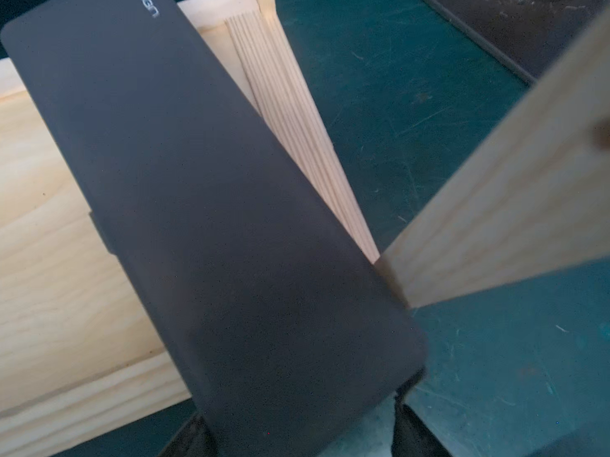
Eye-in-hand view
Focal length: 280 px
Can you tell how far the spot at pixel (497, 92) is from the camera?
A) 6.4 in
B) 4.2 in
A) 6.4 in
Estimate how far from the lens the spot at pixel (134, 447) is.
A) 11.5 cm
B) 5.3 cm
A) 11.5 cm
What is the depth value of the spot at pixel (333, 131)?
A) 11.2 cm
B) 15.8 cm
B) 15.8 cm
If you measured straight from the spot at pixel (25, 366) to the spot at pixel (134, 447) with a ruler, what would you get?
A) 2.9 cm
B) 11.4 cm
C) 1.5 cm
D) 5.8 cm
D) 5.8 cm
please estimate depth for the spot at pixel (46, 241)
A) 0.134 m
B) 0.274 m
A) 0.134 m
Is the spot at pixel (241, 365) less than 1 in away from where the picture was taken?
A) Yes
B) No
B) No
